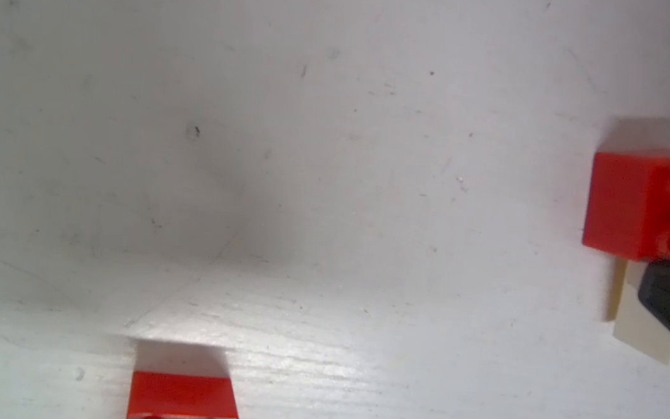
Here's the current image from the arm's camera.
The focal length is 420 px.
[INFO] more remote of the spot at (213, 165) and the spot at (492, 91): spot at (492, 91)
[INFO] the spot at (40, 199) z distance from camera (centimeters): 10
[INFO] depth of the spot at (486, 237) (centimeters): 16
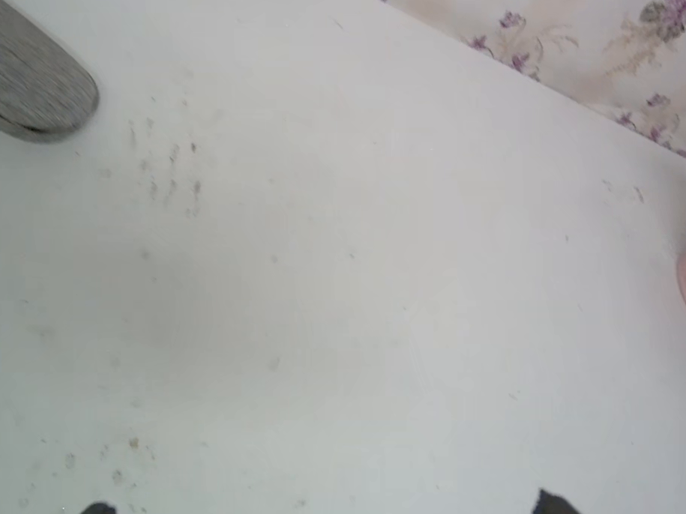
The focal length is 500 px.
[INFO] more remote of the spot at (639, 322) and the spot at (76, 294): spot at (639, 322)
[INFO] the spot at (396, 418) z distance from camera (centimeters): 31
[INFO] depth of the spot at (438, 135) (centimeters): 44
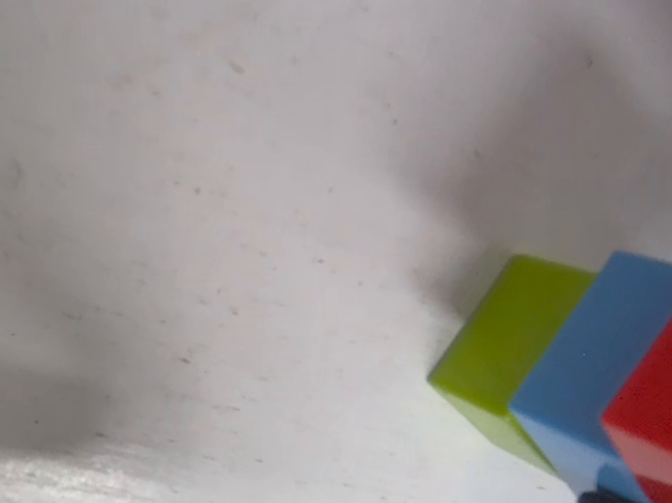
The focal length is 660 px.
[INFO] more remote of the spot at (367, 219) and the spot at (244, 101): spot at (367, 219)
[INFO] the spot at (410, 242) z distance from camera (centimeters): 14
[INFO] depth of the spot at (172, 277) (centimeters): 11
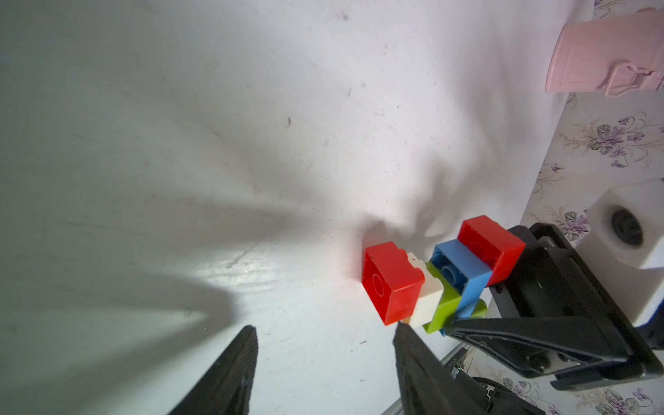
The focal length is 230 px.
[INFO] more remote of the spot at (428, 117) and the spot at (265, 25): spot at (428, 117)
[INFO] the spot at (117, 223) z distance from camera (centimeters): 6
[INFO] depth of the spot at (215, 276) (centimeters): 9
